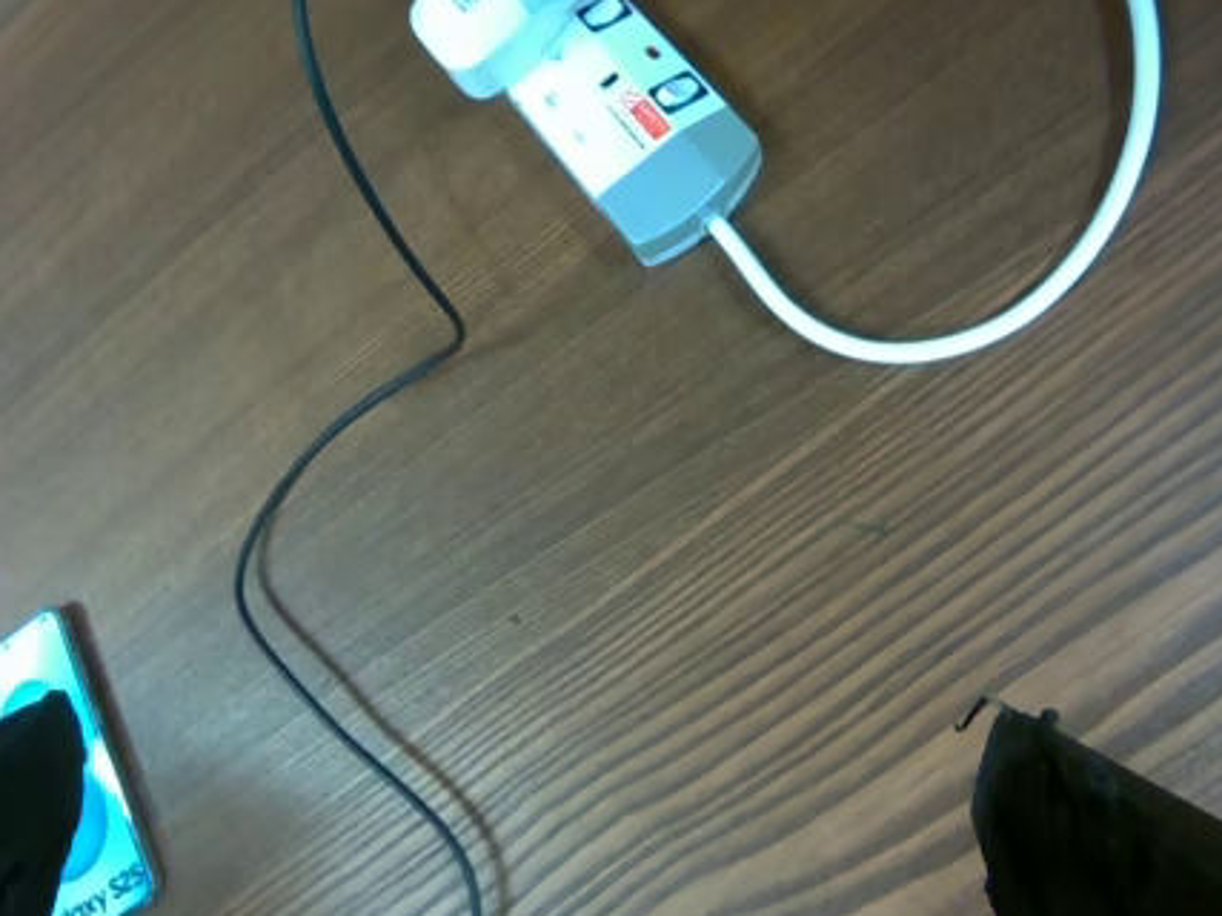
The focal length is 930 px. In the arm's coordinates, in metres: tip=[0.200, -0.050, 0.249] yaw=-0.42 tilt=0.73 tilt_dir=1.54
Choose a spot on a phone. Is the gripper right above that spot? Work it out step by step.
Phone: at (30, 668)
Where the gripper would land: (765, 673)
Gap right in the image ≈ -0.343 m
Gap up in the image ≈ -0.005 m
Image right, in the arm's axes = (cos(yaw), sin(yaw)) = (cos(-0.42), sin(-0.42)) = (0.913, -0.408)
Image up, in the arm's axes = (-sin(yaw), cos(yaw)) = (0.408, 0.913)
Move = gap right × image right + gap up × image up = -0.343 × (0.913, -0.408) + (-0.005) × (0.408, 0.913) = (-0.315, 0.135) m
Goal = tip + move = (0.200, -0.050) + (-0.315, 0.135) = (-0.115, 0.085) m
Length of the move = √((-0.315)² + 0.135²) = 0.343 m
Lined up (within 0.02 m)? 0.343 ≥ 0.02, so no
